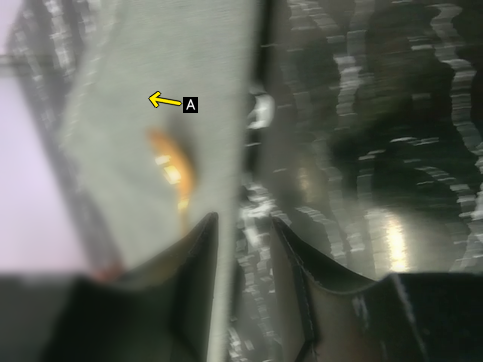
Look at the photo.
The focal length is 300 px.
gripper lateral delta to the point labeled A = Left by 7.6 cm
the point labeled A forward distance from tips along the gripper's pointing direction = 13.4 cm
